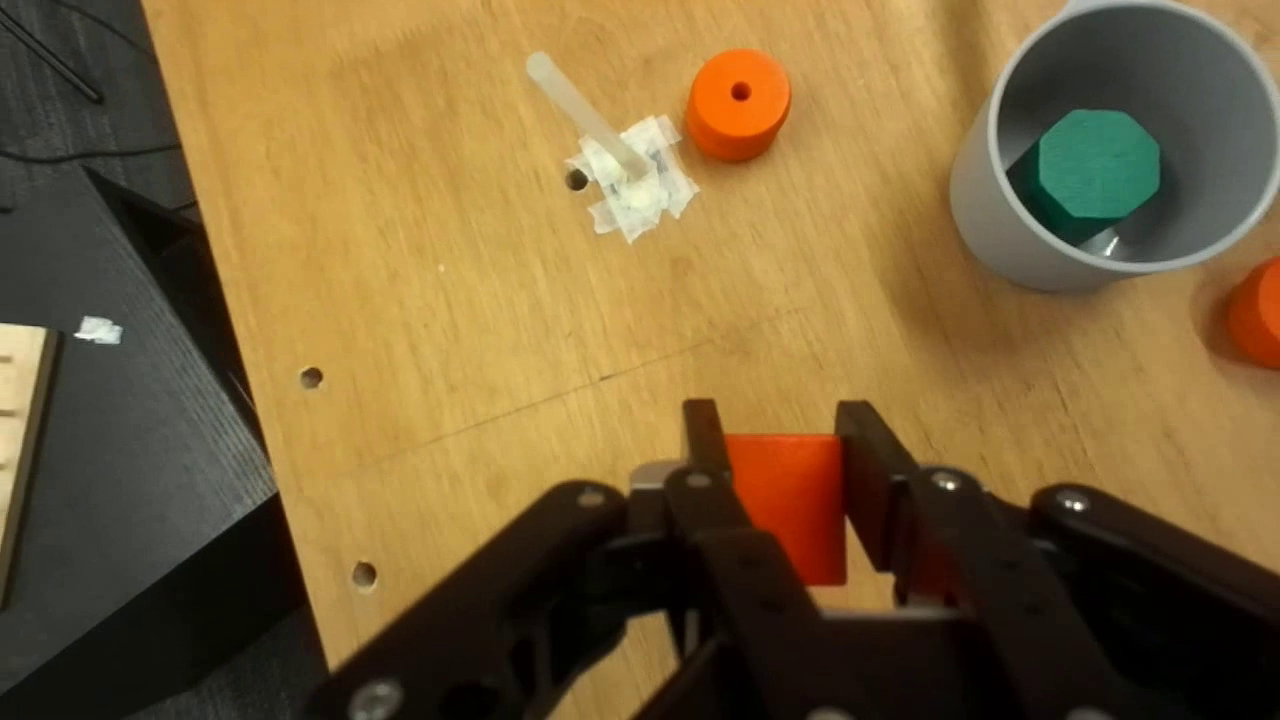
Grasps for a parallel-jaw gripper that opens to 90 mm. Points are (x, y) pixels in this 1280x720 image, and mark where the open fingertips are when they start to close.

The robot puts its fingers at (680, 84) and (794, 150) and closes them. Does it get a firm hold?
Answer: Yes

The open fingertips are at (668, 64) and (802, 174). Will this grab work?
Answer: Yes

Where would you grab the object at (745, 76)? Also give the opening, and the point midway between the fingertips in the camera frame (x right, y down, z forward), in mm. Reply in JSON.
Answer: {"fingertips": [[673, 82], [803, 149]], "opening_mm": 58, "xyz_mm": [37, -97, 285]}

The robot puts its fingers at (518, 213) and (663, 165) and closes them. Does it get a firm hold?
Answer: No

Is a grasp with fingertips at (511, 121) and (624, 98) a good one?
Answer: Yes

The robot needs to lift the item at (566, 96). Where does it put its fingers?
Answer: [[549, 39], [606, 177]]

